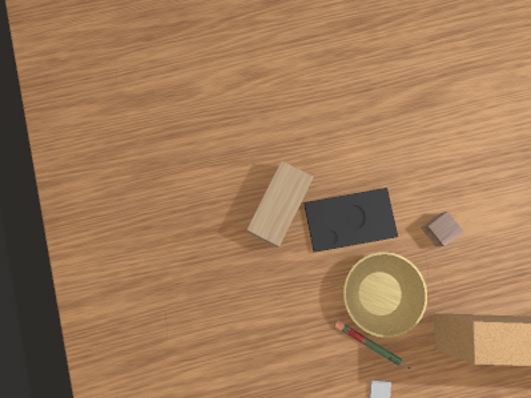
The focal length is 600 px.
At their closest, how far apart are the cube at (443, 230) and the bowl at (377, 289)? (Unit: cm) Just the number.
4.9
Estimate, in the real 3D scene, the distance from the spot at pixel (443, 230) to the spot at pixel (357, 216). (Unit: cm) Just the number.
11.9
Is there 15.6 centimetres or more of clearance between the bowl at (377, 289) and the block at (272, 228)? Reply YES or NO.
NO.
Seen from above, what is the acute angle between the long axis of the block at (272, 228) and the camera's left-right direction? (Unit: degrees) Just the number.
63
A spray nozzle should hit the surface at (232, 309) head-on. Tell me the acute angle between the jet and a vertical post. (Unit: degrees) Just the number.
0
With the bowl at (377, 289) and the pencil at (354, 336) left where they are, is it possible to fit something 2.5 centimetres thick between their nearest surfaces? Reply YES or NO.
NO.
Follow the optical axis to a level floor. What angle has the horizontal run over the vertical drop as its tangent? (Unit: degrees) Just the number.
7
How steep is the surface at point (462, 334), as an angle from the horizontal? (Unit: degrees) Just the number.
90
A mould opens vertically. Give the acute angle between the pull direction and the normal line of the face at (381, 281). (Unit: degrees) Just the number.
0
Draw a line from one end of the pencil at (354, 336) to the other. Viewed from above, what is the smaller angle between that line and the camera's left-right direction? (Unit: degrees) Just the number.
31
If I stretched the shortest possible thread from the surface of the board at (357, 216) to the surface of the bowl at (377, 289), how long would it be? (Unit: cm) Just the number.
2.5
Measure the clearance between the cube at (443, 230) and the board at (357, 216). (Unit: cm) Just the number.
3.7
